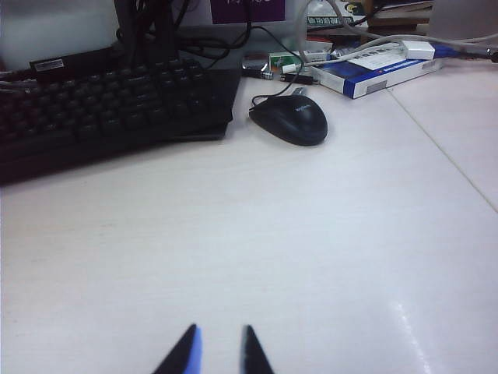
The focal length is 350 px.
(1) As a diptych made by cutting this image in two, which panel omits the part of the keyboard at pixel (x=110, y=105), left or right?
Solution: right
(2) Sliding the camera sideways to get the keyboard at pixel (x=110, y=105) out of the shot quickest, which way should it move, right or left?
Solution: right
